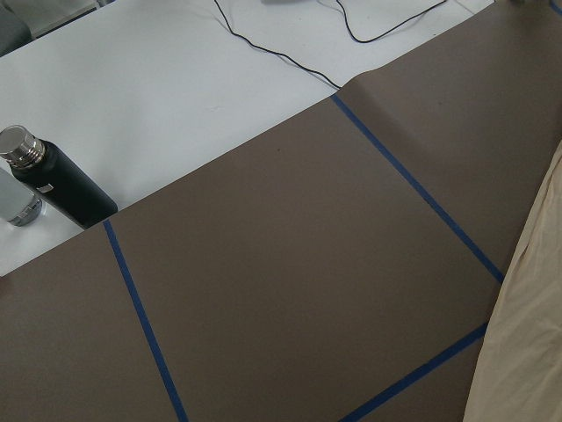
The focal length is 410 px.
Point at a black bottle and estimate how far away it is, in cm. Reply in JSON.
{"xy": [39, 164], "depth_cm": 55.2}
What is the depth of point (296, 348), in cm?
48.1
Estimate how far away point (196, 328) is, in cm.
51.0
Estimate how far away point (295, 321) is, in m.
0.497
